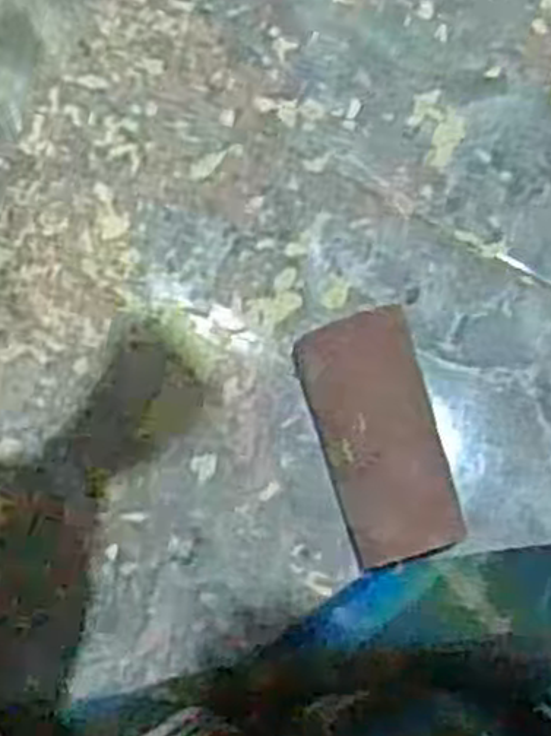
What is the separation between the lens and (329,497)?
1.582ft

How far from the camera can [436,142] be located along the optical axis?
50.5 centimetres

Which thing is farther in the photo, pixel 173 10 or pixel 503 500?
pixel 173 10

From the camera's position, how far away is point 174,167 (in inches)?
20.15

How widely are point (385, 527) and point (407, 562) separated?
0.02 m

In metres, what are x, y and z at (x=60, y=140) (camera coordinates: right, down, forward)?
(-0.094, -0.100, 0.516)

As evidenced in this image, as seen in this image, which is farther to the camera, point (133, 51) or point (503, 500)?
point (133, 51)

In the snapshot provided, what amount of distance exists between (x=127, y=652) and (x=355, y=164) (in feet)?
0.77

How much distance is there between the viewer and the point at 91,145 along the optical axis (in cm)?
51.5

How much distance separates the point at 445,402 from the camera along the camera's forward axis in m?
0.48

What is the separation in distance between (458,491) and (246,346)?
11.1cm

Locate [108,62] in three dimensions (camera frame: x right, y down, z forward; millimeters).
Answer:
(-73, -135, 519)

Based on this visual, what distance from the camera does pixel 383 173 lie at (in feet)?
1.65

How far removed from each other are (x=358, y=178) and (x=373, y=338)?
0.07 meters

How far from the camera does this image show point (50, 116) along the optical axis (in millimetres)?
519

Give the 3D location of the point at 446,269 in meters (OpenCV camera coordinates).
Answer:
(0.076, -0.044, 0.497)

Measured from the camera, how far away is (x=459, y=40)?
512 mm

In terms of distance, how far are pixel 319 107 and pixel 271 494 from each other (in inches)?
6.82

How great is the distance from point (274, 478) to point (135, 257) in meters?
0.12

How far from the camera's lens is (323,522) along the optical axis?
1.577ft
